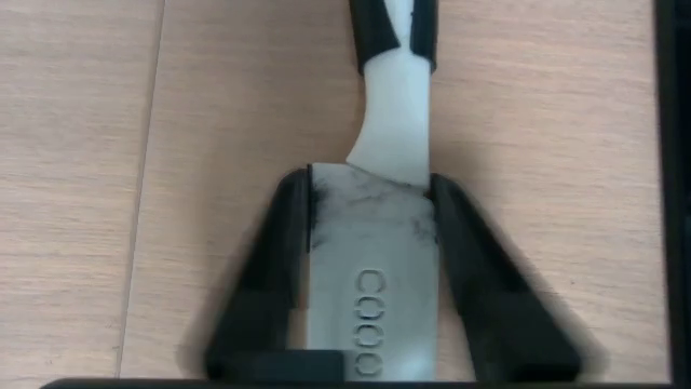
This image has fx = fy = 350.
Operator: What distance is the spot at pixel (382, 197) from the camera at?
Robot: 13.0 centimetres
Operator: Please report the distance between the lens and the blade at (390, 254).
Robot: 12.2 centimetres
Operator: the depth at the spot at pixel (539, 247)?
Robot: 14.7 centimetres
